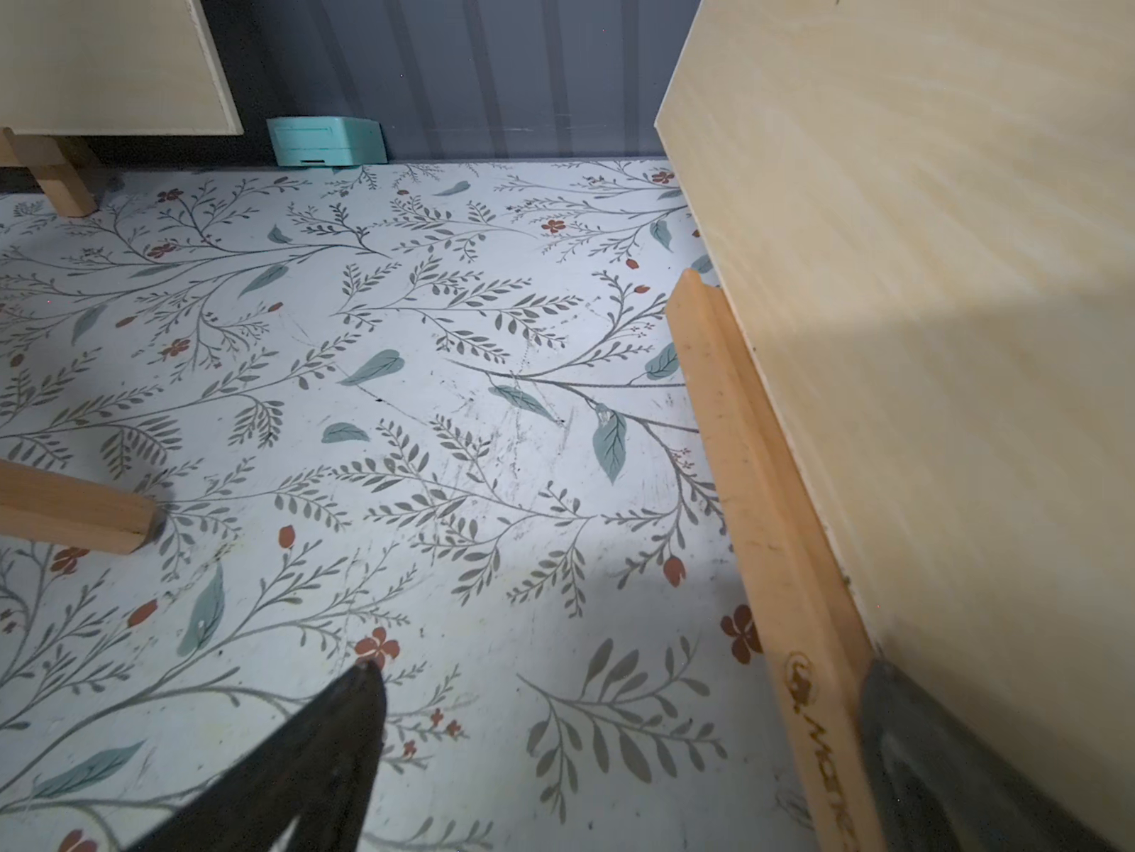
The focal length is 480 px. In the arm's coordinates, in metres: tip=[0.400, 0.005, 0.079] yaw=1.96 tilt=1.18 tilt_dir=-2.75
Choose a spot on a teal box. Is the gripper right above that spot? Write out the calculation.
Teal box: at (326, 141)
Going straight down, the gripper lands at: (632, 753)
Gap right in the image ≈ -0.225 m
Gap up in the image ≈ 0.352 m
Image right, in the arm's axes = (cos(yaw), sin(yaw)) = (cos(1.96), sin(1.96)) = (-0.379, 0.925)
Image up, in the arm's axes = (-sin(yaw), cos(yaw)) = (-0.925, -0.379)
Move = gap right × image right + gap up × image up = -0.225 × (-0.379, 0.925) + 0.352 × (-0.925, -0.379) = (-0.240, -0.342) m
Goal = tip + move = (0.400, 0.005) + (-0.240, -0.342) = (0.160, -0.337) m
Length of the move = √((-0.240)² + (-0.342)²) = 0.418 m
Lined up (within 0.02 m)? 0.418 ≥ 0.02, so no
